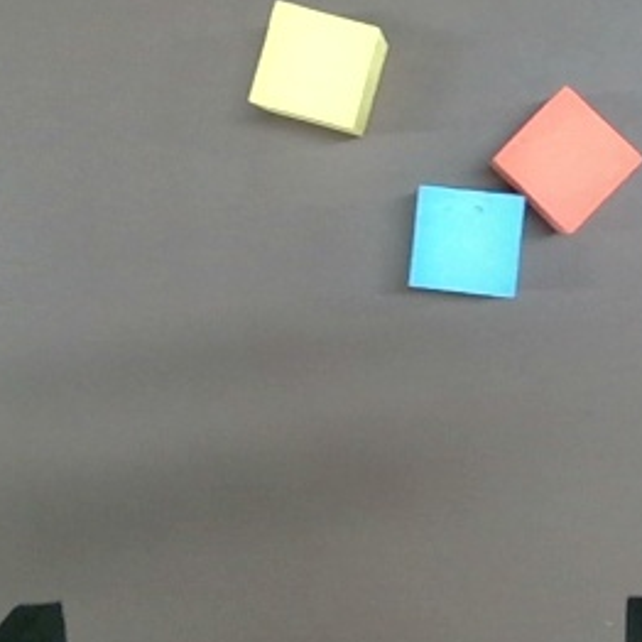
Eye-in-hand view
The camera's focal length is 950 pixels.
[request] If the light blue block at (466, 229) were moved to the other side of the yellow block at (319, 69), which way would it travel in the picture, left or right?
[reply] left
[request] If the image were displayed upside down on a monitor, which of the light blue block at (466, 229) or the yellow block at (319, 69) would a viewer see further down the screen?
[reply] the yellow block
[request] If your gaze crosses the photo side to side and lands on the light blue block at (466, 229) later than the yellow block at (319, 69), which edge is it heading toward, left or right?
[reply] right
